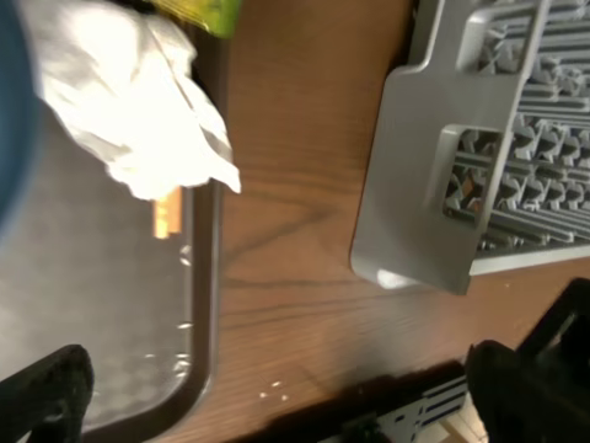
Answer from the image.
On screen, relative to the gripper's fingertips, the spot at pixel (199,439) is lower.
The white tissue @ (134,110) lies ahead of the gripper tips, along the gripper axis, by 12.4 cm.
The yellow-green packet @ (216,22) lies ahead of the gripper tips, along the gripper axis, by 14.9 cm.
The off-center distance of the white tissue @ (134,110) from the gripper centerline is 7.0 cm left.
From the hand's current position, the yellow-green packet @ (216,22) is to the left.
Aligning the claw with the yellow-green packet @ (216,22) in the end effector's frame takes 3.1 cm left and 7.4 cm up.
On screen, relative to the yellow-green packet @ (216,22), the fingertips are lower.
